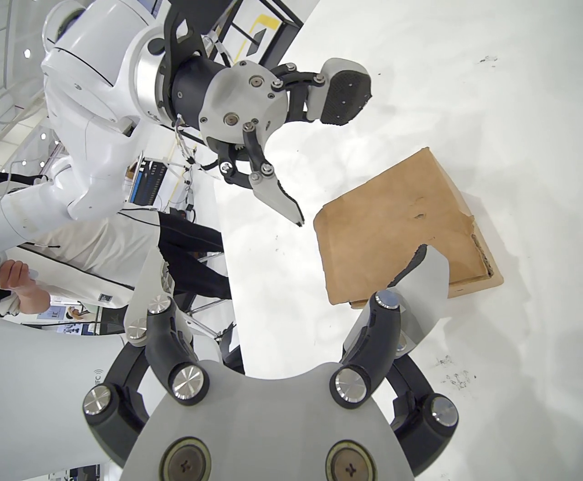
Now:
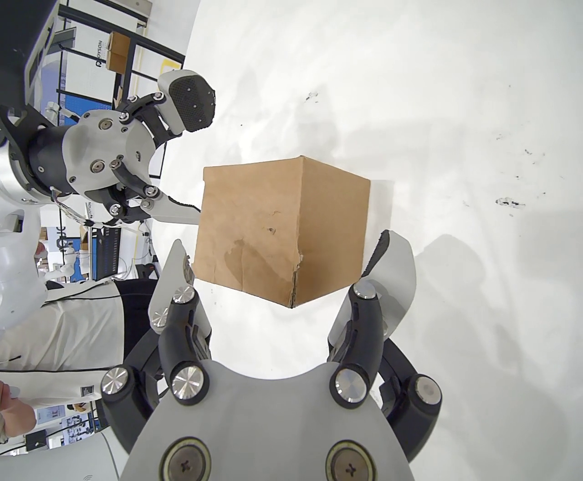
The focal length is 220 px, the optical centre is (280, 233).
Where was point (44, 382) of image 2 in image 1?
[69, 279]
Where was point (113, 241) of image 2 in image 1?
[156, 179]
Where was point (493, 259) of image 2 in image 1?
out of view
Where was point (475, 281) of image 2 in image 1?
out of view
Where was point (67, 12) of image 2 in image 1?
out of view
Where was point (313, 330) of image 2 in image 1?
hidden
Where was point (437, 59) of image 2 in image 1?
out of view
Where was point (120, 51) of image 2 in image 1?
out of view
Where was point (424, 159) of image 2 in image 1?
out of view
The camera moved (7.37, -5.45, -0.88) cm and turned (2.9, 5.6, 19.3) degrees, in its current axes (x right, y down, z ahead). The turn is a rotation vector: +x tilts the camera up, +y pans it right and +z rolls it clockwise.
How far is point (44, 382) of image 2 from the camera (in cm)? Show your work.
In image 1: (69, 279)
Lens distortion: too large to triangulate
Depth by eye ≈ 61.4 cm
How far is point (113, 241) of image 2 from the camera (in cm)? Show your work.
In image 1: (156, 179)
Lens distortion: small
Corrected for the turn = (156, 179) rotated by (-2.9, -5.6, -19.3) degrees = (117, 237)
Disparity in x = 117 − 113 = 4 px, too small to triangulate
Depth by eye ≈ 269.4 cm
